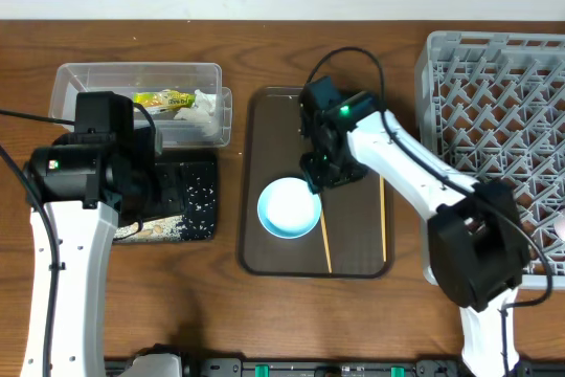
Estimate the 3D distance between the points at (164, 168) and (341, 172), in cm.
28.8
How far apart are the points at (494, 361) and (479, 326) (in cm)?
9.0
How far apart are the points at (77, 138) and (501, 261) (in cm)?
47.0
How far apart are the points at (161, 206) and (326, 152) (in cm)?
27.3
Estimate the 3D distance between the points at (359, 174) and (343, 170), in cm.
5.1
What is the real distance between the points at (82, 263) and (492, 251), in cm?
41.1
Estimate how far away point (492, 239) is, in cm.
52.6
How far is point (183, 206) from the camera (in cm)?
63.0
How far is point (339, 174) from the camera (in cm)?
78.1
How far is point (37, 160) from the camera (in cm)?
44.0
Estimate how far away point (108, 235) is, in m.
0.453
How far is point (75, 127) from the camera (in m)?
0.504
